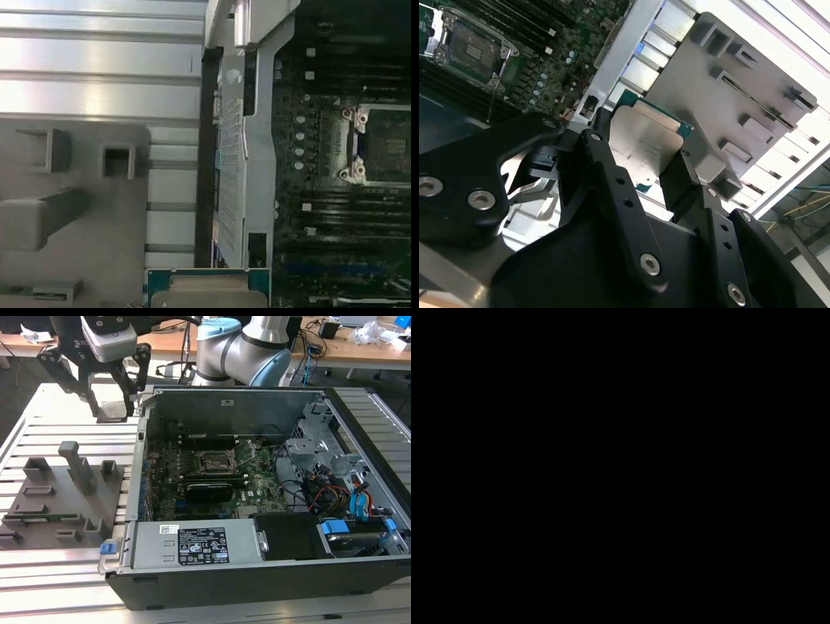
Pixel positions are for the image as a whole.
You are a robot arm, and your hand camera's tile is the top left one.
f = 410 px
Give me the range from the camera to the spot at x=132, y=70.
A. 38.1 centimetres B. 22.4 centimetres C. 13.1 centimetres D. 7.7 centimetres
A
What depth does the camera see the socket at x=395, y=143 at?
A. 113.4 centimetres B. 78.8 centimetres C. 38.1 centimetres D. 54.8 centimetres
C
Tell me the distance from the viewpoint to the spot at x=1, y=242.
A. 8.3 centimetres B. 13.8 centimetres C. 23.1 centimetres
C
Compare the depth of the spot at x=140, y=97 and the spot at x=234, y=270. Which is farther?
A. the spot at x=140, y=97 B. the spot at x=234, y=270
A
